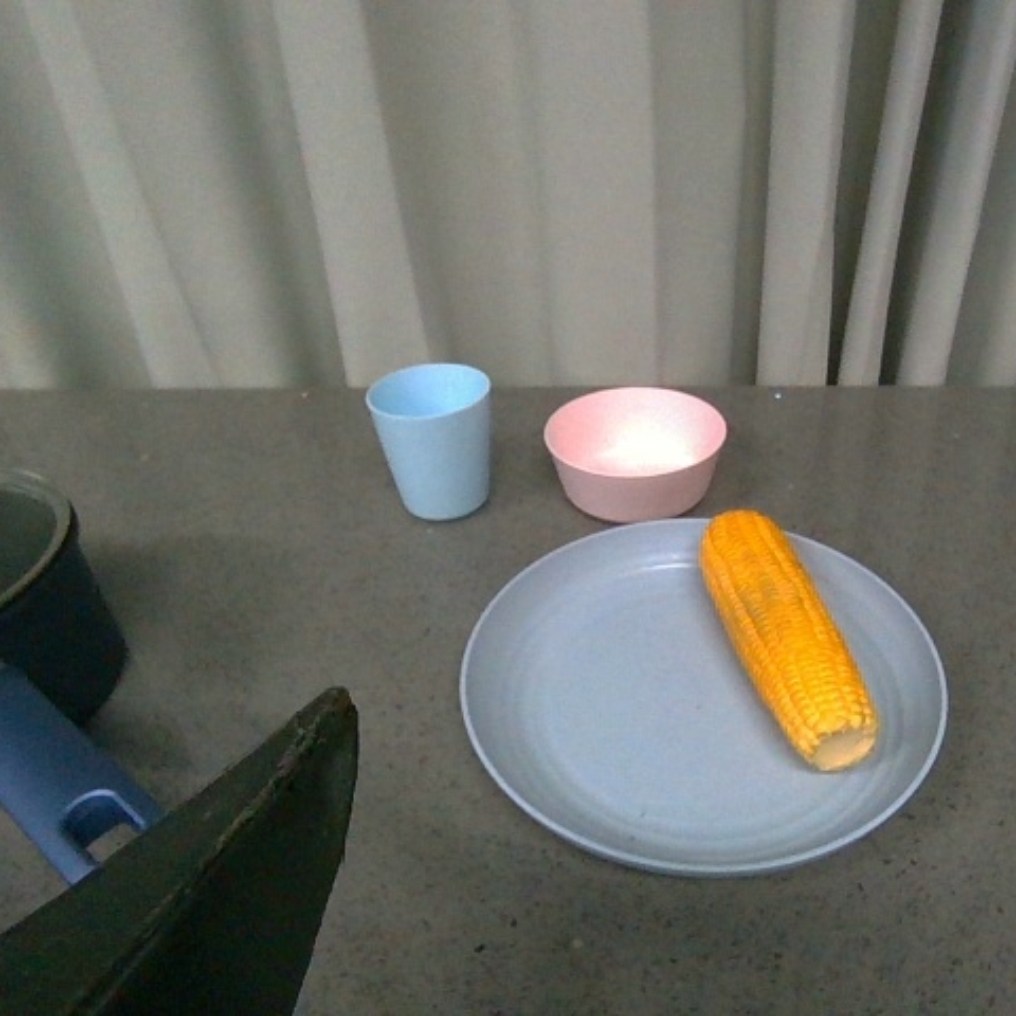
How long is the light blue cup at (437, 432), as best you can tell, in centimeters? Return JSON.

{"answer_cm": 10}

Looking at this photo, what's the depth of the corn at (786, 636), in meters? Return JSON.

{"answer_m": 0.39}

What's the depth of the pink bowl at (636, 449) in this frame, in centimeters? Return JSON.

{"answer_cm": 61}

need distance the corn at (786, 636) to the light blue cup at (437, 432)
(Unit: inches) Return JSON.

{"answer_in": 10}

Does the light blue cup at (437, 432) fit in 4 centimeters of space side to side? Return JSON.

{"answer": false}

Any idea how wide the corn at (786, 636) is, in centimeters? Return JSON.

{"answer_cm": 5}

